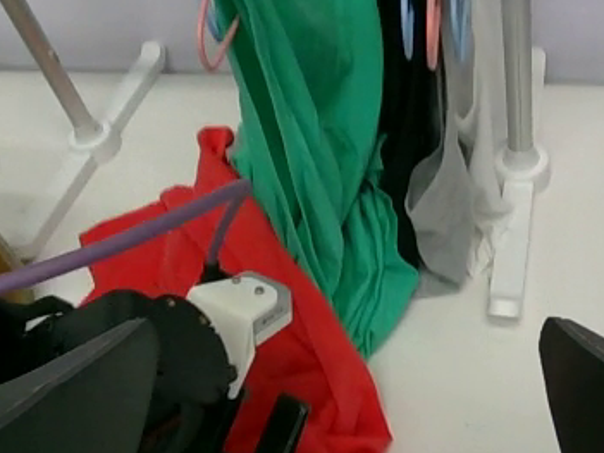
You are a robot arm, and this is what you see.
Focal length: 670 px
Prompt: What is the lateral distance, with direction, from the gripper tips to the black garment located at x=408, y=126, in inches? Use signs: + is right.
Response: 1.7

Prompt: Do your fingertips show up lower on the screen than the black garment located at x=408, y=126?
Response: yes

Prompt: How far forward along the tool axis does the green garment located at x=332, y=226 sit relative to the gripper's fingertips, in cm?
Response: 28.6

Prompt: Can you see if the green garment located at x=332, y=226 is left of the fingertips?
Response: yes

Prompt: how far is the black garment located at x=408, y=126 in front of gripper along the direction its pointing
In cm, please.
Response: 30.9

